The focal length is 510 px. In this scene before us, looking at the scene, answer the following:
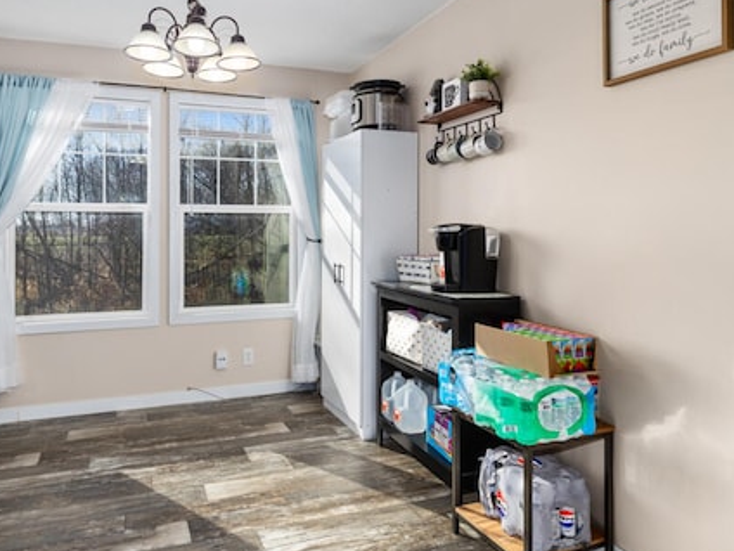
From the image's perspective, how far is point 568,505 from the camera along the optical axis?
6.72 feet

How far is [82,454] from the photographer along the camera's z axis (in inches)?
106

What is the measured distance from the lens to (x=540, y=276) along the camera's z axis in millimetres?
2361

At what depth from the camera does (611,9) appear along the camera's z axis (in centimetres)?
193

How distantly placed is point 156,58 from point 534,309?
1909mm

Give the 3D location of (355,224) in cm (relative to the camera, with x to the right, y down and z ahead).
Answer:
(-8, -32, 311)

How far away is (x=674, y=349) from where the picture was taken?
72.7 inches

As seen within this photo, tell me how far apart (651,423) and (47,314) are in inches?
133

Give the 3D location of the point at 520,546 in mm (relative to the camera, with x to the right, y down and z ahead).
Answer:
(525, 957, 1984)

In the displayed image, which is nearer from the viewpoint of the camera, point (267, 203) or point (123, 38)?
point (123, 38)

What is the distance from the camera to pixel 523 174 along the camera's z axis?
2.41 m

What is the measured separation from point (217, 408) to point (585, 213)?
2.63m

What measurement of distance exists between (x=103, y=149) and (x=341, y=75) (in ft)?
6.22

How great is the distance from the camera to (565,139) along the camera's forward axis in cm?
218

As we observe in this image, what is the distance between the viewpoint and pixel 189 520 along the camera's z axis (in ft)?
7.10

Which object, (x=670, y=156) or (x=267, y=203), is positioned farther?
(x=267, y=203)

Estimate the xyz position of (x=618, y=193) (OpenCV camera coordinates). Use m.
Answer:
(0.89, -0.31, 1.98)

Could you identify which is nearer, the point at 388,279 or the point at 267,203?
the point at 388,279

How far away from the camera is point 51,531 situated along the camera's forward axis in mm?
2013

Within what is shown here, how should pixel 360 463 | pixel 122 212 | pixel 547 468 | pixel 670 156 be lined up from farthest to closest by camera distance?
pixel 122 212 → pixel 360 463 → pixel 547 468 → pixel 670 156

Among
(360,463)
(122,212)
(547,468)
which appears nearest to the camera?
(547,468)

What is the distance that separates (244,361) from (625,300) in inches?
102

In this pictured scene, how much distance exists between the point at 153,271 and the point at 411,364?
6.27 feet
